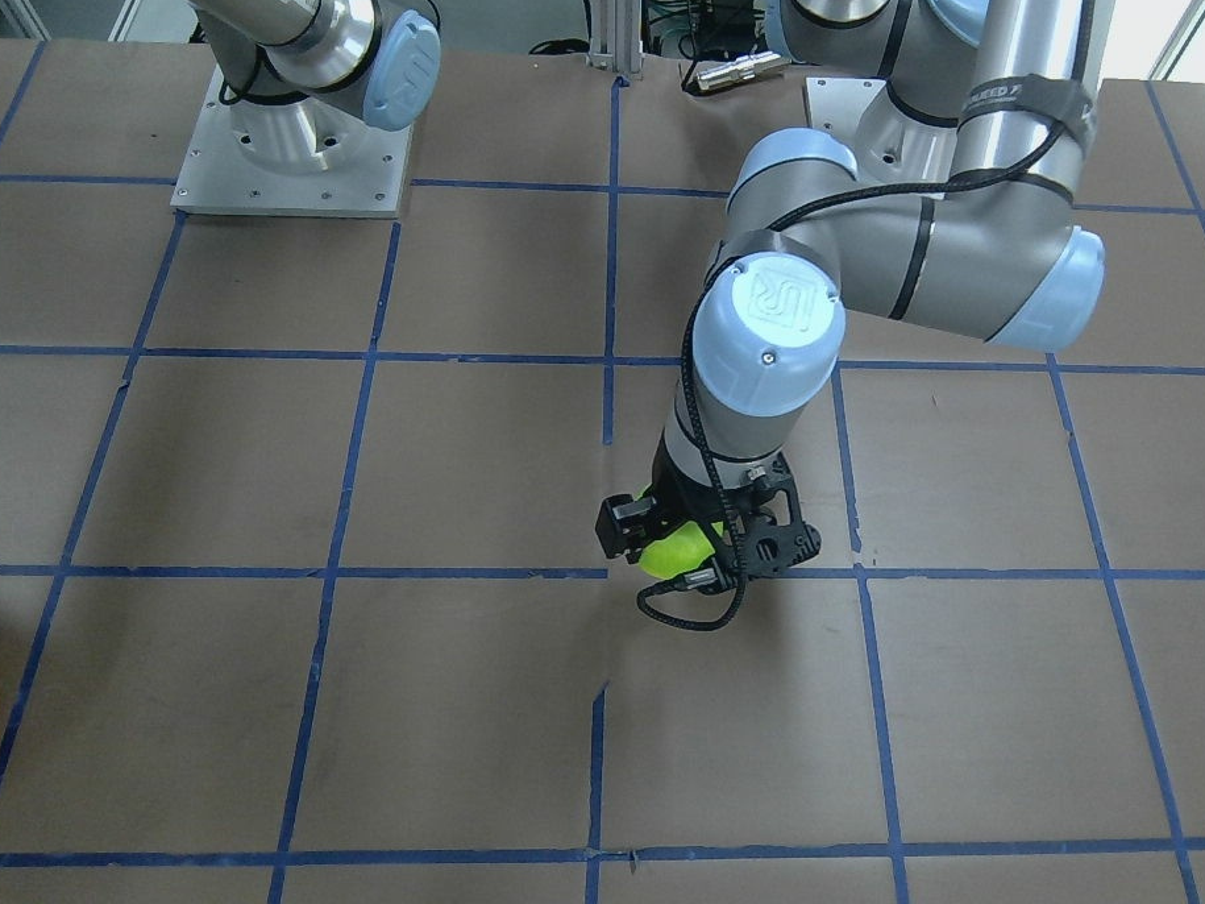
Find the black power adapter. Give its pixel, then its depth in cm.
(732, 24), 221.7 cm
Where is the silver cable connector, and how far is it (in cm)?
(753, 67), 118.4 cm
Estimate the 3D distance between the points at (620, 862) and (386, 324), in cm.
58.7
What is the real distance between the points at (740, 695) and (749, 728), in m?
0.029
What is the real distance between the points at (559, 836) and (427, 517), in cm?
31.3
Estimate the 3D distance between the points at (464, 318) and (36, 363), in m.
0.432
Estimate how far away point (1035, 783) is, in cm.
77.5
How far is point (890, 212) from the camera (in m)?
0.532
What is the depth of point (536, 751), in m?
0.770
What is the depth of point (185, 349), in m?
0.949
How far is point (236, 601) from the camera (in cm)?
82.4
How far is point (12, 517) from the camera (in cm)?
85.3
